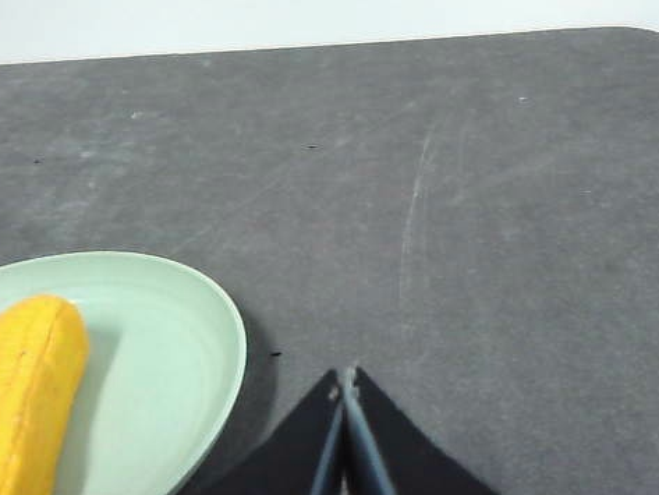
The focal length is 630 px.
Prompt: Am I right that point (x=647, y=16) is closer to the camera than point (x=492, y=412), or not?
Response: no

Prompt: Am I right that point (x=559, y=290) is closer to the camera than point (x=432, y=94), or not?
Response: yes

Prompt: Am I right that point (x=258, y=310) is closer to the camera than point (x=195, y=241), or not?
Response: yes

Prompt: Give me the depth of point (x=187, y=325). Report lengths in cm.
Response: 31.8

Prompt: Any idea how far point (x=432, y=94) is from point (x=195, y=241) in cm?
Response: 29.8

